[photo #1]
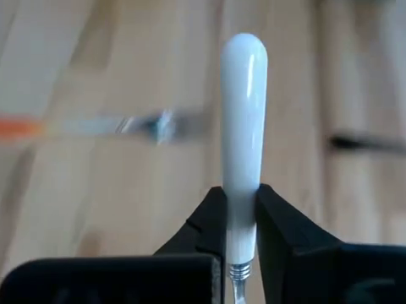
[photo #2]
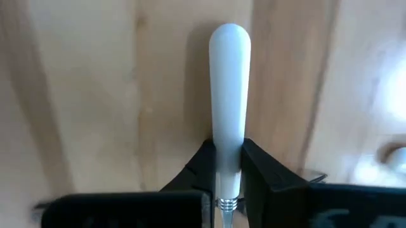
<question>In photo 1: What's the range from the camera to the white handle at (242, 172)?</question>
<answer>From the lens, the white handle at (242, 172) is about 3.6 inches away.</answer>
